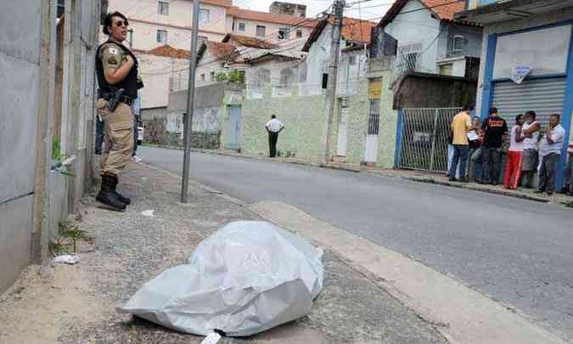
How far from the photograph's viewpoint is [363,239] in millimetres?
5680

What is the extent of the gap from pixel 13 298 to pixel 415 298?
2.54 metres

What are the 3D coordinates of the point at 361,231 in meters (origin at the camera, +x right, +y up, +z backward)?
(0.87, -0.69, -6.18)

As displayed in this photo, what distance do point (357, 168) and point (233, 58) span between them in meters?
27.0

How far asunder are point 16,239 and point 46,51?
1.14 metres

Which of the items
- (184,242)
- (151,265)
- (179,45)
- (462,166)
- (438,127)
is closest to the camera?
(151,265)

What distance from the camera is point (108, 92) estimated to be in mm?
5055

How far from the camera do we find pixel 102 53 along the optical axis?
5.02 m

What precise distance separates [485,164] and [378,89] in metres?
6.94

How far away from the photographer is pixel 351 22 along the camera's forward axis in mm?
35875

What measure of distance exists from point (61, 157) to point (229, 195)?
432cm

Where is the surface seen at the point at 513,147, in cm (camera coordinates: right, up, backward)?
(524, 57, -1231)

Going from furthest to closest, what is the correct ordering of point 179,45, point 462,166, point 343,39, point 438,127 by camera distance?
point 179,45
point 343,39
point 438,127
point 462,166

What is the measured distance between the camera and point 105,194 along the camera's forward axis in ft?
17.4

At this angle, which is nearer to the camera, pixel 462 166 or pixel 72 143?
pixel 72 143

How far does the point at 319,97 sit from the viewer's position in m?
22.9

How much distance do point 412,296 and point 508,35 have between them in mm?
12835

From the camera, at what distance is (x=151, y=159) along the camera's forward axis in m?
16.1

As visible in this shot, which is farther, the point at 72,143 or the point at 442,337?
the point at 72,143

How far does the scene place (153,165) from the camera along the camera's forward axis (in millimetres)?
13328

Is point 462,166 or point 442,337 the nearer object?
point 442,337

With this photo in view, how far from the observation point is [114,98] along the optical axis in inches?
197

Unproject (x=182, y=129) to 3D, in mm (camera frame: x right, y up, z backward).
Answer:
(-7708, 3133, -39312)
